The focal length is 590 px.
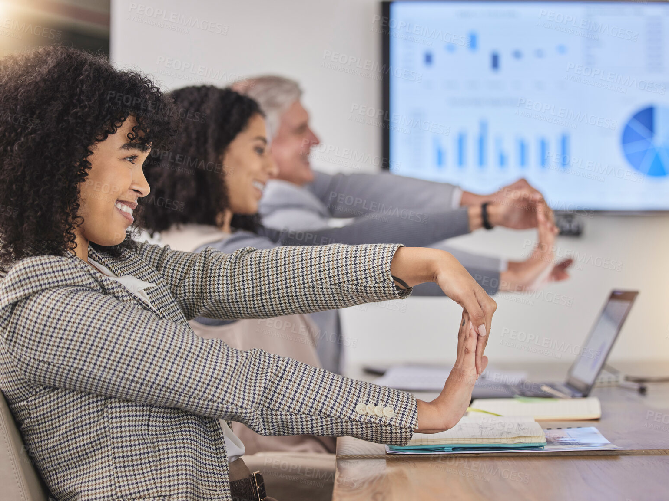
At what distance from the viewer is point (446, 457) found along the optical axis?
2.86 feet

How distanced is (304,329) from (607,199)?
3.92 feet

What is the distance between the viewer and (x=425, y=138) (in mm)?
2132

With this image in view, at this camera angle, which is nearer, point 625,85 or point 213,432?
point 213,432

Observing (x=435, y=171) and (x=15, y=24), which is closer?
(x=435, y=171)

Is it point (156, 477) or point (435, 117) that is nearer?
point (156, 477)

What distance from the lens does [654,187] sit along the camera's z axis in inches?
83.3

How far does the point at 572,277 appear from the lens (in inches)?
85.2

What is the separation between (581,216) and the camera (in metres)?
2.13

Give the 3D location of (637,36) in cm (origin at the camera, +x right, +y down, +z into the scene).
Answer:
(108, -77, 210)

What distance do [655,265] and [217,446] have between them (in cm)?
187

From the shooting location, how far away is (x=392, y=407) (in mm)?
785

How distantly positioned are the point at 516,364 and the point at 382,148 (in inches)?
35.7

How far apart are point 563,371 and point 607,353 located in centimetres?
54

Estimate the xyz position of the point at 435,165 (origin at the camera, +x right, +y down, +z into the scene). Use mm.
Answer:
(366, -310, 2132)

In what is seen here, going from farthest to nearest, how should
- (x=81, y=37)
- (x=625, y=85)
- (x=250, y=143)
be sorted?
(x=81, y=37) > (x=625, y=85) > (x=250, y=143)

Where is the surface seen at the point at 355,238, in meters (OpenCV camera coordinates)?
(0.07, -0.04, 1.82)

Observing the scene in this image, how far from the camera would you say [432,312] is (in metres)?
2.18

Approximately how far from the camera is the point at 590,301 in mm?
2164

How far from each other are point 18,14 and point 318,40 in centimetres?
151

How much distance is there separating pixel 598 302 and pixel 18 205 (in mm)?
1959

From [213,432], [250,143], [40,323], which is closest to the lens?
[40,323]

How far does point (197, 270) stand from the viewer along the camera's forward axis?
1035mm
